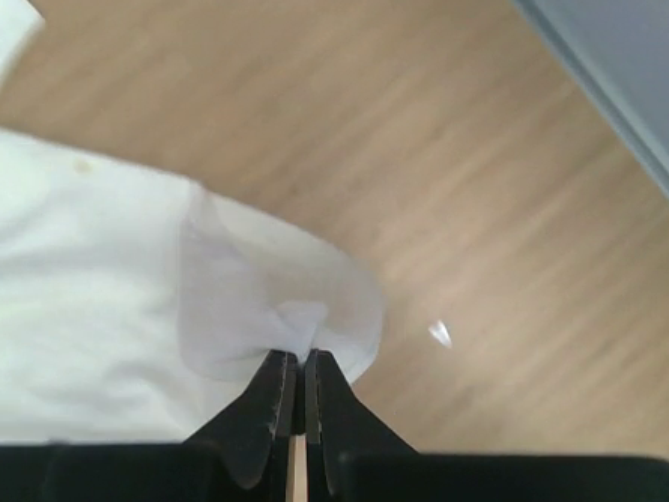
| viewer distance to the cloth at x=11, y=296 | 32.1 centimetres |
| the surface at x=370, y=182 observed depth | 35.3 centimetres |
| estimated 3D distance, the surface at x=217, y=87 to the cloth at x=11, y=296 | 16.7 centimetres |
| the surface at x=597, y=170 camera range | 36.3 centimetres |
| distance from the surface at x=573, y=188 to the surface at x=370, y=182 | 12.3 centimetres |
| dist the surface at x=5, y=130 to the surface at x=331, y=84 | 19.2 centimetres |
